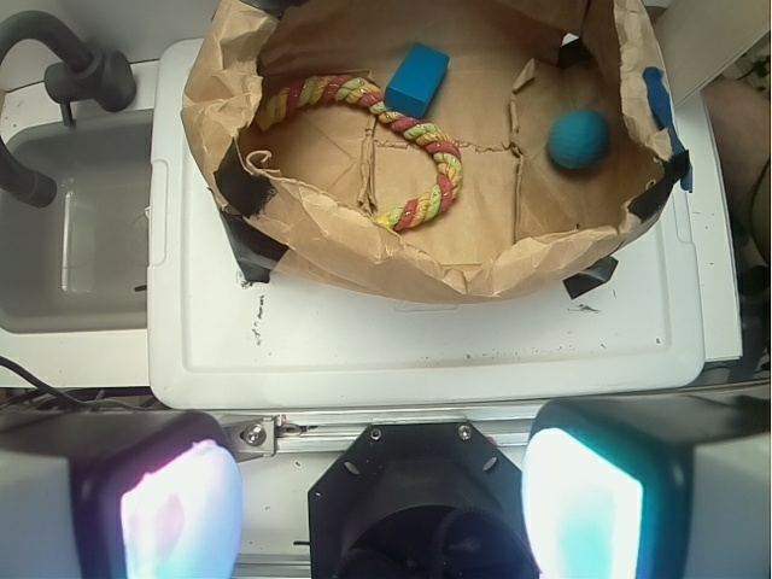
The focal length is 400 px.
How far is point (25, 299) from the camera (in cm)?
34.5
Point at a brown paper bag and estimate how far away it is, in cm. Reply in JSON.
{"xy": [399, 259], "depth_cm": 16.3}
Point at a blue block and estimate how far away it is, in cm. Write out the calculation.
Location: (416, 77)
Endpoints: (397, 70), (437, 90)
Size in pixels = √((437 - 397)² + (90 - 70)²) = 45 px
Actual size ≈ 3.1 cm
Distance = focal length · actual size / size in pixels = 400 · 3.1 / 45 = 27.6 cm
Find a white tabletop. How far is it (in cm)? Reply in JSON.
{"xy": [421, 351], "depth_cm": 27.9}
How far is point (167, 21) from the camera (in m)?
0.291
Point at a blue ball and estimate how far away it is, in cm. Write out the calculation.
Location: (578, 140)
Endpoints: (547, 139), (608, 139)
Size in pixels = 608 - 547 = 61 px
Actual size ≈ 4.0 cm
Distance = focal length · actual size / size in pixels = 400 · 4.0 / 61 = 26.2 cm
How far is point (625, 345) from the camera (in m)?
0.275
